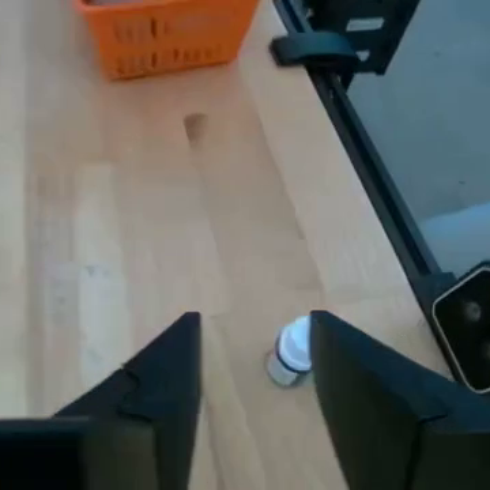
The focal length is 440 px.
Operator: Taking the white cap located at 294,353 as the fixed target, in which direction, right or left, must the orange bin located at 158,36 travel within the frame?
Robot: Right.
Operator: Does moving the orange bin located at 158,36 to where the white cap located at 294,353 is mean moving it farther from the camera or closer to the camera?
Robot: Closer.
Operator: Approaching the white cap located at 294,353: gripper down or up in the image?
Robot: Down.
